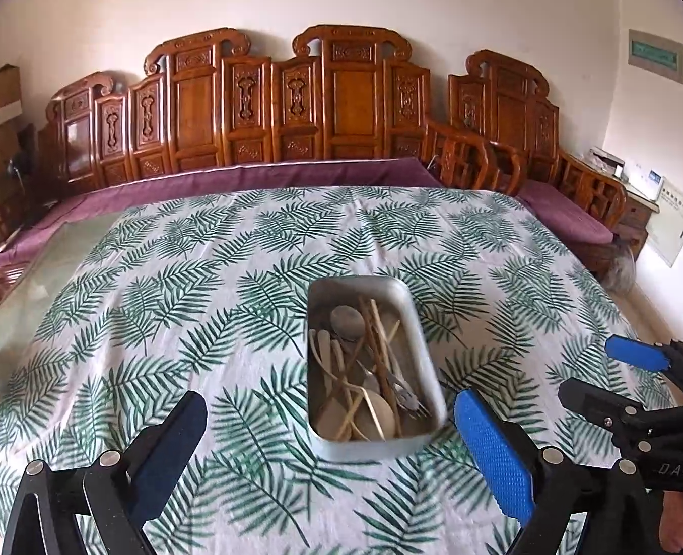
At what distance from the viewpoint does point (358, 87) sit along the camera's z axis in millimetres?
1181

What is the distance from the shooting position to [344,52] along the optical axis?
3.605ft

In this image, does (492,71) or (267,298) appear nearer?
(267,298)

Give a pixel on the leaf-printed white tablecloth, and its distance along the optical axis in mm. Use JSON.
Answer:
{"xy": [181, 315], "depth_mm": 389}

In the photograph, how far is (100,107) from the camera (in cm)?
101.9

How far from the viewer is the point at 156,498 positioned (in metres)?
0.062

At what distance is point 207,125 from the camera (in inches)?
46.13

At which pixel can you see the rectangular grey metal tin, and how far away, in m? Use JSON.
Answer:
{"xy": [425, 365], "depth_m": 0.296}

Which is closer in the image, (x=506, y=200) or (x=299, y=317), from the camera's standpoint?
(x=299, y=317)

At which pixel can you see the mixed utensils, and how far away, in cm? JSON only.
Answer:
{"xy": [367, 370], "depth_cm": 32.3}

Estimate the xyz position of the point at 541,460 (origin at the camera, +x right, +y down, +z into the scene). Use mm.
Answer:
(59, 51, 64)

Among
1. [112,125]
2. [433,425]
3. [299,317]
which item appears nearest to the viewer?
[433,425]

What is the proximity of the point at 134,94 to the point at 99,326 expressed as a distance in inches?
52.32

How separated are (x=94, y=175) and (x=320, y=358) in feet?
5.268

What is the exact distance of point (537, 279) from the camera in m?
0.495

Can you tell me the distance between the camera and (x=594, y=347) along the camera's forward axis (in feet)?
1.201

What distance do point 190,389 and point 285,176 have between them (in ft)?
3.131

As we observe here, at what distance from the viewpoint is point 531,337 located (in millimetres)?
383

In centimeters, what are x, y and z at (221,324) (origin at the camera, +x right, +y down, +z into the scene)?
(-15.6, 6.0, 38.1)

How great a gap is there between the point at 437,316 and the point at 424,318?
21 millimetres
